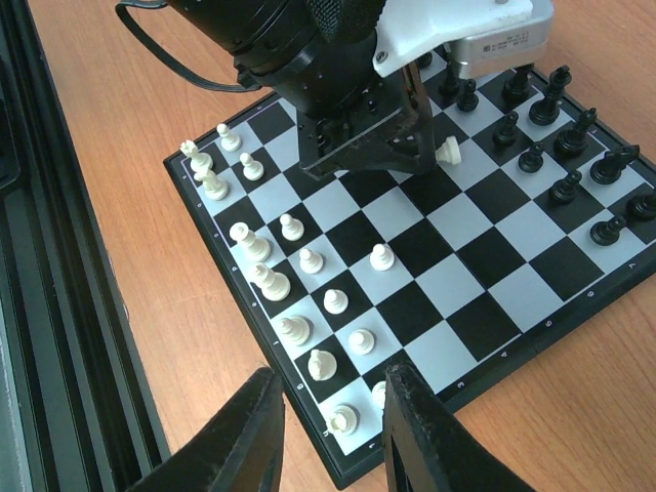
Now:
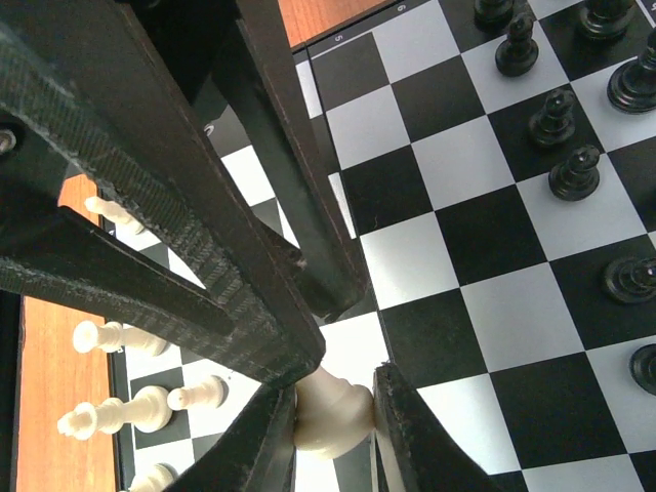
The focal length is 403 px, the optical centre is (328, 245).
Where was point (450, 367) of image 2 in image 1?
[444, 196]
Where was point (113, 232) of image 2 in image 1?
[199, 205]
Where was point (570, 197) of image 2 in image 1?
[469, 108]
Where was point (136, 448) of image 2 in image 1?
[270, 318]
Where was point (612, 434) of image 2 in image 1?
[523, 194]
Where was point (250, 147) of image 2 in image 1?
[288, 130]
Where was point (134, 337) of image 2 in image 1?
[257, 241]
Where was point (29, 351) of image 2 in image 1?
[134, 319]
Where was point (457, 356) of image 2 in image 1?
[446, 190]
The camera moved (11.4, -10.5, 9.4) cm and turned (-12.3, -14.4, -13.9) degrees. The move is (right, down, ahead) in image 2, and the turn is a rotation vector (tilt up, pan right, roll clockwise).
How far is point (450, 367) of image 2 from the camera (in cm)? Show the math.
Same point in image 1: (444, 196)
Lens distortion: small
Corrected for the turn = (444, 196) rotated by (12.3, 14.4, 13.9) degrees = (595, 142)
Parallax in y = 142 − 367 = -225 px
Pixels from centre = 142 − 245 = -103 px
Depth = (focal length × move down − pixels from centre × move ahead) ÷ parallax = (403 × (-10.5) − (-103) × 9.4) ÷ (-225) = (-4231.5 − (-968.2)) ÷ (-225) = -3263.3 ÷ (-225) = 14.5 cm
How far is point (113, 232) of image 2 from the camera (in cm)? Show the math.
Same point in image 1: (199, 205)
Lens distortion: small
Corrected for the turn = (199, 205) rotated by (12.3, 14.4, 13.9) degrees = (324, 100)
Parallax in x = 324 − 113 = 211 px
Pixels from centre = 324 − 328 = -4 px
Depth = (focal length × move right − pixels from centre × move ahead) ÷ parallax = (403 × 11.4 − (-4) × 9.4) ÷ 211 = (4594.2 − (-37.6)) ÷ 211 = 4631.8 ÷ 211 = 22.0 cm
